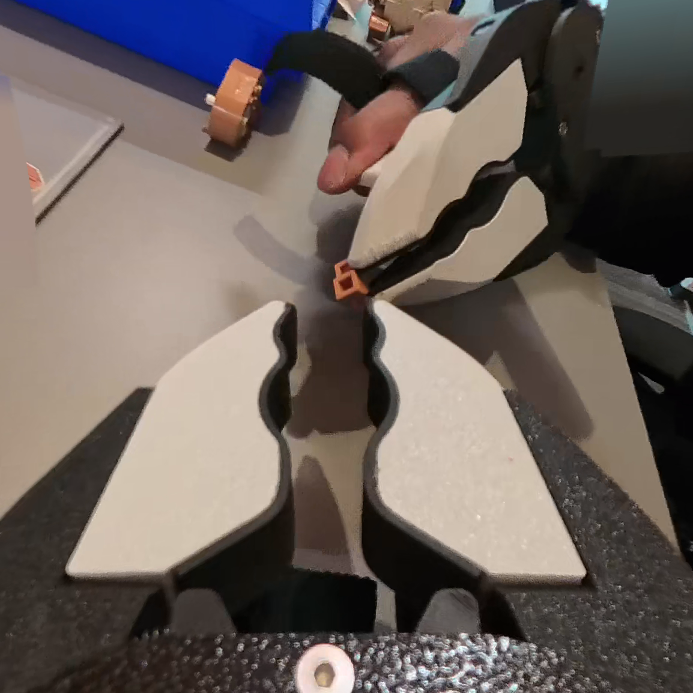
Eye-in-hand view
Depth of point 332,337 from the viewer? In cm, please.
22.6cm.

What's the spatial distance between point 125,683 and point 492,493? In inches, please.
2.1in.

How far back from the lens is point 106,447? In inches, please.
3.1in.

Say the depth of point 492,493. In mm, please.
74mm.

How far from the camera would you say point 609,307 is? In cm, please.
33.6cm.

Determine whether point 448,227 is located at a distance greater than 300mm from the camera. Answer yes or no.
No.

